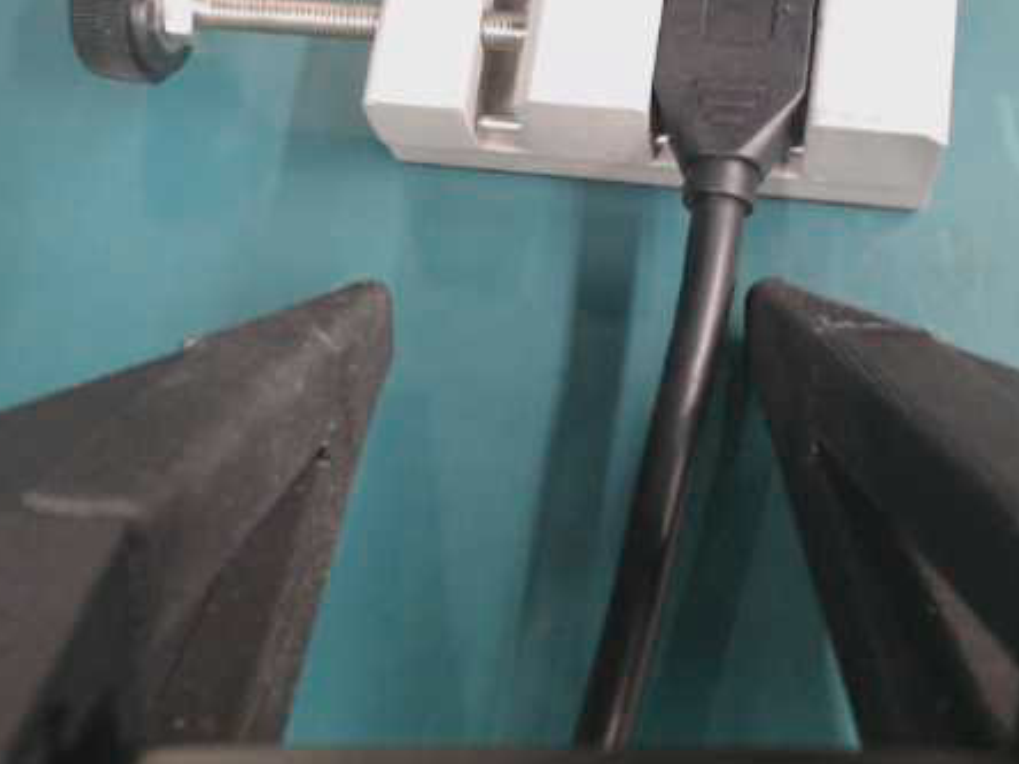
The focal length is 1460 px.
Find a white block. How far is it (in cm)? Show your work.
Pixel: (421, 97)
Edge pixels: (380, 26), (477, 39)
Size in pixels = sqrt((477 - 380)**2 + (39 - 26)**2) = 98 px
True size ~ 1.1 cm
Distance = focal length * true size / size in pixels = 1460 * 1.1 / 98 = 16.4 cm
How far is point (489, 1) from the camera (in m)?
0.17
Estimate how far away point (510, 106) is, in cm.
16.9
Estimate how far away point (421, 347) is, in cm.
17.0
